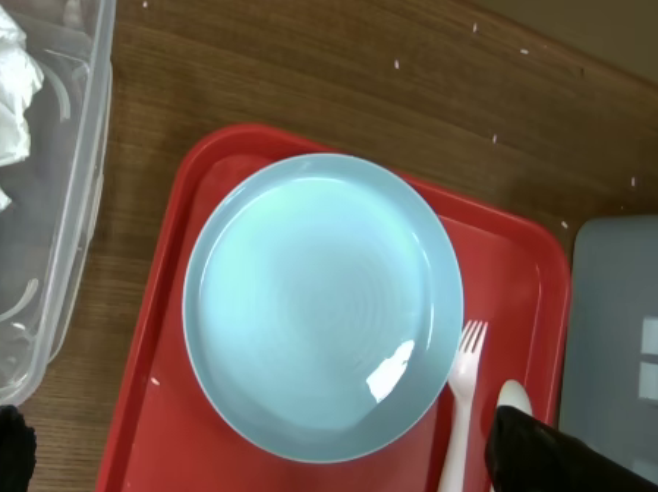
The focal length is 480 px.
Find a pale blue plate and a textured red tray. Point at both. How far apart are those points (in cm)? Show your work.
Pale blue plate: at (323, 308), depth ~ 30.3 cm
Textured red tray: at (186, 475), depth ~ 27.6 cm
Gap in the image plane ~ 12.6 cm
Depth gap = 30.3 - 27.6 = 2.7 cm
Straight-line distance = sqrt(gap in the image plane**2 + depth gap**2) = sqrt(12.6**2 + 2.7**2) = 12.9 cm
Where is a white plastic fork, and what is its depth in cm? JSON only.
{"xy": [462, 378], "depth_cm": 32.7}
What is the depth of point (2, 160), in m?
0.235
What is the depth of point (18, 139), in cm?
24.1
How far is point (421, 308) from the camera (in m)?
0.319
